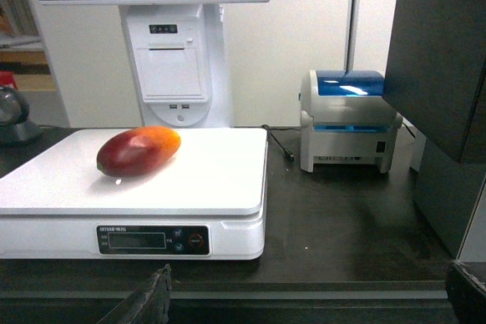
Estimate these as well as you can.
Question: Would moving the gripper 13 centimeters in its pointing direction leave it still before the mango seen at column 139, row 150? Reply YES or NO.
Answer: YES

Question: gripper to the mango seen at column 139, row 150: go left or go right?
Answer: Left!

